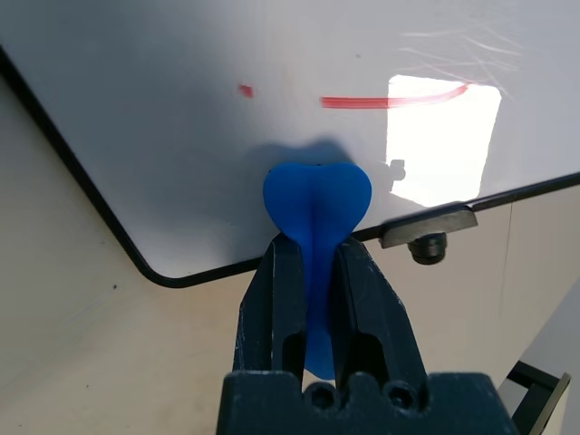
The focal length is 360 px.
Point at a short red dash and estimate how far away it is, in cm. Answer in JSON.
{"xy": [329, 101], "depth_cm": 11.6}
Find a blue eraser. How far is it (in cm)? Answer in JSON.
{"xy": [317, 204], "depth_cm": 11.2}
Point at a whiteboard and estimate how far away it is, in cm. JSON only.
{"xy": [178, 99], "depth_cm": 11.1}
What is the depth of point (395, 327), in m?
0.083
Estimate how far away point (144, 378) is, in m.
0.153
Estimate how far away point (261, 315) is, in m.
0.085
